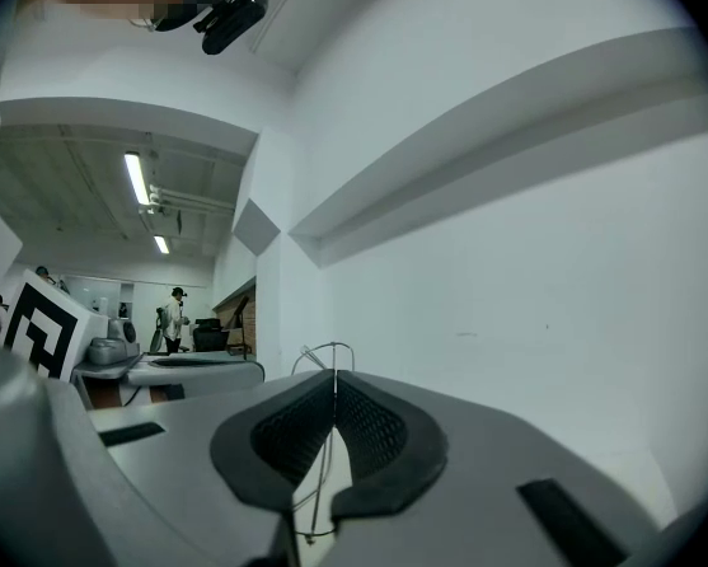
- depth to pixel [256, 115]: 0.841 m.
- camera depth of pixel [258, 268]: 1.010 m.
- farther from camera (pixel [286, 183] vs pixel [482, 122]): Pixel [286, 183].
- farther item, pixel [295, 136] vs pixel [214, 321]: Pixel [214, 321].
- pixel [497, 294] camera distance: 0.366 m.
- Euclidean distance pixel [482, 122] to pixel [295, 136]: 0.960 m.
- 3D distance between pixel [256, 115] and pixel [286, 183]: 0.593 m.
